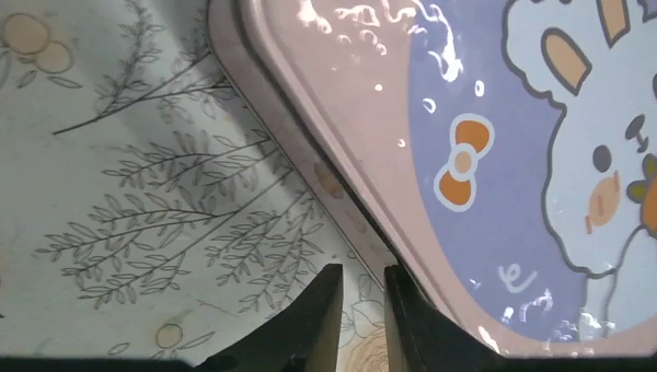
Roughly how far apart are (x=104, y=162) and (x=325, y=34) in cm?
7.7

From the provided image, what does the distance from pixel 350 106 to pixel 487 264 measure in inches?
2.38

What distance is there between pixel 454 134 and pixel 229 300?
9.3cm

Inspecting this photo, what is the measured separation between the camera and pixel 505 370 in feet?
0.117

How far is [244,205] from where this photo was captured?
0.157 m

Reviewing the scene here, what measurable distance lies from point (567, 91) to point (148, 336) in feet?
0.480

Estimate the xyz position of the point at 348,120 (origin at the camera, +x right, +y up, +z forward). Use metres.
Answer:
(0.005, 0.014, 0.106)

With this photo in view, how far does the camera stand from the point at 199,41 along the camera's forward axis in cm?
14.4

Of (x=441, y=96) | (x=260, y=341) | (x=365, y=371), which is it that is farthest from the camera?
(x=365, y=371)

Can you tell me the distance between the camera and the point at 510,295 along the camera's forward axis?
13.4cm

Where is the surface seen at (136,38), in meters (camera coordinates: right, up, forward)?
(-0.053, 0.040, 0.137)

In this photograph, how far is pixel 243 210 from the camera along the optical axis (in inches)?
6.17

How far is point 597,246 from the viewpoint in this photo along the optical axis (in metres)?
0.144

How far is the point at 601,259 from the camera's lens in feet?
0.479

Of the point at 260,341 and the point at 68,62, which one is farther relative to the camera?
the point at 68,62

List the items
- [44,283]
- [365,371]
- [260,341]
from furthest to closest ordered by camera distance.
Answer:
[365,371]
[44,283]
[260,341]

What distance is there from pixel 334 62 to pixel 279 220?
7.3 cm

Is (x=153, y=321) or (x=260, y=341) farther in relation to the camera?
(x=153, y=321)

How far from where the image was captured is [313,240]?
0.169 meters

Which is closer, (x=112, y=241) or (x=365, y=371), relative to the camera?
(x=112, y=241)

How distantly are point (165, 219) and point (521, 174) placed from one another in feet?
0.348

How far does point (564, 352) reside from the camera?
0.482 feet

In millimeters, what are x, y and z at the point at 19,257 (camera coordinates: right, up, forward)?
(-83, -20, 134)
